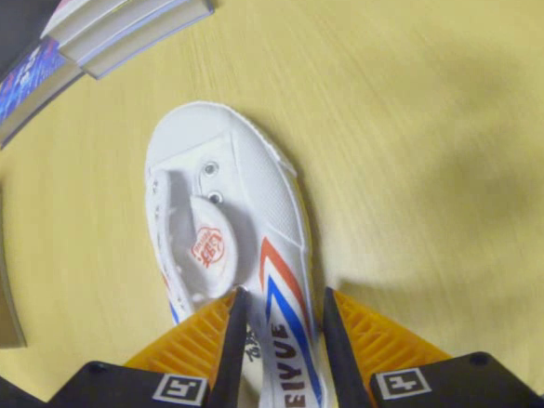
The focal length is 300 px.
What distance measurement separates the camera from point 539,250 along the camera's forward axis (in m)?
0.13

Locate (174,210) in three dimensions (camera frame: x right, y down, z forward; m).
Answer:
(-0.055, 0.005, 0.165)

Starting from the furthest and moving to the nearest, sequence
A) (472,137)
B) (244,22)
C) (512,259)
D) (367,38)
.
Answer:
(244,22) > (367,38) > (472,137) > (512,259)

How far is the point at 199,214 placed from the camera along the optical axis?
162 millimetres

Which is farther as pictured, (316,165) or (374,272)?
(316,165)

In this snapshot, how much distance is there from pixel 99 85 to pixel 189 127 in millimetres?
205

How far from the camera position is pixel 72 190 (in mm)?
265

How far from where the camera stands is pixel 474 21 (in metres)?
0.16

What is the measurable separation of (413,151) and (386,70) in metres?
0.07

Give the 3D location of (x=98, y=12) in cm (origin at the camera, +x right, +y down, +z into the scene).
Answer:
(-18.6, -22.2, 21.6)

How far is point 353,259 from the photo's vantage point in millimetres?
170

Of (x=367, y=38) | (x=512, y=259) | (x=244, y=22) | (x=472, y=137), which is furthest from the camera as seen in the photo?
(x=244, y=22)

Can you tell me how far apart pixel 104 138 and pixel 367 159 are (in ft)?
0.79

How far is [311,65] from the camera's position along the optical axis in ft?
0.66

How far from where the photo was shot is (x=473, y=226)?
14.8 centimetres

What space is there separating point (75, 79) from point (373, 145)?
37.5cm

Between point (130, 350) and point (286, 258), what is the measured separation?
186mm

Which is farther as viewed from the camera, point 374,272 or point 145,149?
point 145,149

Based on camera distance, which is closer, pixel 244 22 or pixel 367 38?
pixel 367 38

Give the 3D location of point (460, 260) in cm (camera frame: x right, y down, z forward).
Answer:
(10.6, 3.9, 14.7)

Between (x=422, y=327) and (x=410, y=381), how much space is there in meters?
0.10

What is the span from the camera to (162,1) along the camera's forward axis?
230mm

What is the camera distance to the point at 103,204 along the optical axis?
0.24 metres
